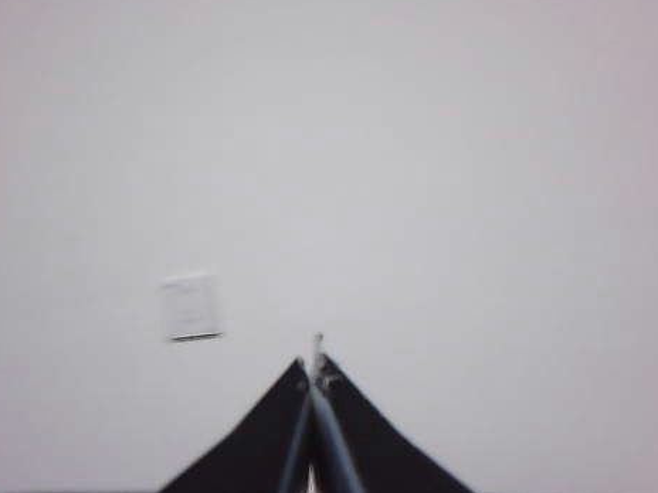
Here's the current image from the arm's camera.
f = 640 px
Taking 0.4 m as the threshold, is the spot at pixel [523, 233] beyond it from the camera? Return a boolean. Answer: True
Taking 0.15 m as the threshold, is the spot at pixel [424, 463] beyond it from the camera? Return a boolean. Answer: False
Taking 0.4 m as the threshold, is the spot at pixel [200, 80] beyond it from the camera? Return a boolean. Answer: True
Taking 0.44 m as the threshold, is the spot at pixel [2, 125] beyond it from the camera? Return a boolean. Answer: True
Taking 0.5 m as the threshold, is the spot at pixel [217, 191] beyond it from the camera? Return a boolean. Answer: True
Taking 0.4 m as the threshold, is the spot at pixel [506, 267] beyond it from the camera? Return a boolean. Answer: True
